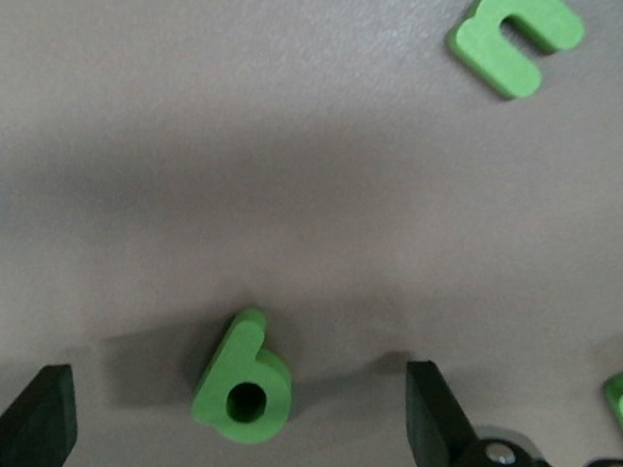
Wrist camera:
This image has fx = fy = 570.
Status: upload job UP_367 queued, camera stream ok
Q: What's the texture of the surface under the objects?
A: fine, speckled grain
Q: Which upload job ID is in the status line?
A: The upload job ID is UP_367.
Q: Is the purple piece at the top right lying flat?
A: The piece at the top right is green, not purple, and it is lying flat.
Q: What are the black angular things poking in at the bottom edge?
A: gripper fingers
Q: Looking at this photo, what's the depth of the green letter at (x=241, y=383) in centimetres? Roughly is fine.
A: about 16 centimetres
